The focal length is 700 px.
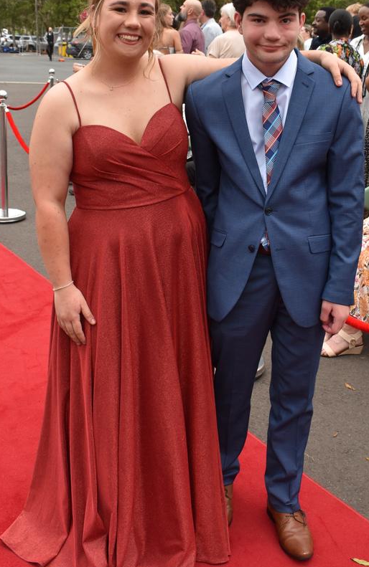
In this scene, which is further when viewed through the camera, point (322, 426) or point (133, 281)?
point (322, 426)

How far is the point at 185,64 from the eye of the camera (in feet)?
8.98

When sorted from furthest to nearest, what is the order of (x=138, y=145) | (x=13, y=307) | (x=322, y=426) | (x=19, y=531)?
(x=13, y=307) > (x=322, y=426) > (x=19, y=531) > (x=138, y=145)

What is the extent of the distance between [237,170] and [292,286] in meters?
0.47

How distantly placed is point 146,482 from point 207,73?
1.64 metres

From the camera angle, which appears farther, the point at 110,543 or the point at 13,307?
the point at 13,307

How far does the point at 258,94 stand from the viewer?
250 cm

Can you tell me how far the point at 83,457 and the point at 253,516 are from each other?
871mm

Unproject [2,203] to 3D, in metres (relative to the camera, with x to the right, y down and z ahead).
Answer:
(-2.02, -0.88, 7.81)

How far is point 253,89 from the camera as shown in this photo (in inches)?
97.9

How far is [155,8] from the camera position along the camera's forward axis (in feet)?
8.23

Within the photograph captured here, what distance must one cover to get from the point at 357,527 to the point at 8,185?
7.38 metres

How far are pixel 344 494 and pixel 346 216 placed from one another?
1505 millimetres

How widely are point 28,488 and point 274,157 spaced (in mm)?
1948

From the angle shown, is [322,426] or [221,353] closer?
[221,353]

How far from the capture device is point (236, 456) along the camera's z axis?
3.05 meters

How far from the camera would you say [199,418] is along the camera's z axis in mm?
2754

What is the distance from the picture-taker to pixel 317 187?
2.53 metres

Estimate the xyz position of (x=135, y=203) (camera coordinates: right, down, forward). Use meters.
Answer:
(-0.18, -0.29, 2.55)

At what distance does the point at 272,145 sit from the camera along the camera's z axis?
99.1 inches

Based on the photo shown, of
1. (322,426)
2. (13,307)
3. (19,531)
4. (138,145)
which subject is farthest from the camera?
(13,307)

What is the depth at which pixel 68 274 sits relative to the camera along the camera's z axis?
2623mm

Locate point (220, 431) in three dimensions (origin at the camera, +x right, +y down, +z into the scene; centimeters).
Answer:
(15, 63, 297)
